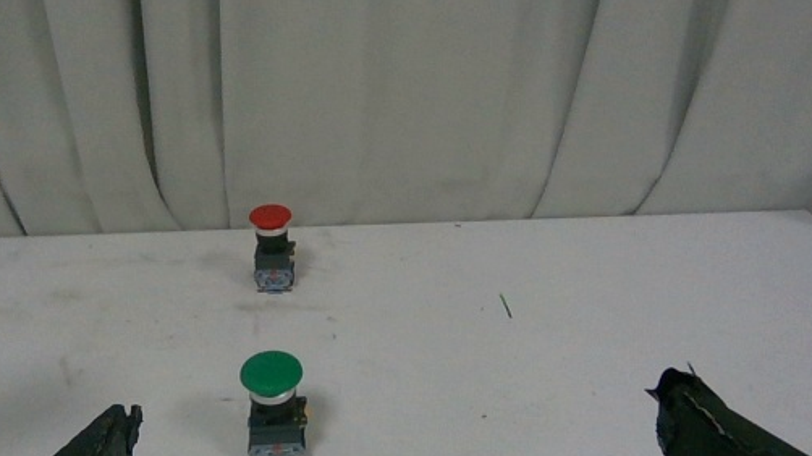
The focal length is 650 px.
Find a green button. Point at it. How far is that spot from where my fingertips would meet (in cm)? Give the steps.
Where the fingertips would meet: at (370, 408), depth ≈ 10.0 cm
Green button: at (274, 372), depth ≈ 39.3 cm
Ahead = object depth - fingertip depth = 39.3 - 10.0 = 29.3 cm
Right of the fingertips ≈ -3.6 cm
Down from the fingertips ≈ 4.4 cm
Distance = √(ahead² + right² + down²) = √(29.3² + (-3.6)² + 4.4²) = 29.8 cm
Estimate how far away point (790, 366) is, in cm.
50.1
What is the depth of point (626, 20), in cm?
57.4
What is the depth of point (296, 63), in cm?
60.0
